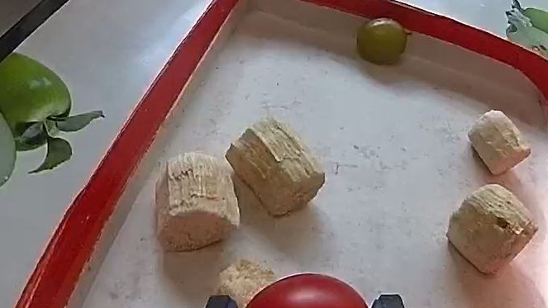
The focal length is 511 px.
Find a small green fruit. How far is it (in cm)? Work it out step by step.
Pixel: (381, 39)
Endpoints: (356, 42), (406, 42)
Apparent span = 406 - 356 = 50 px
Actual span ≈ 2.9 cm
Depth = focal length · actual span / apparent span = 511 · 2.9 / 50 = 29.6 cm
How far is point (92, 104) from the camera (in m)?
0.235
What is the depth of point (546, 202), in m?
0.245
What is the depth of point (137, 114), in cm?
19.4
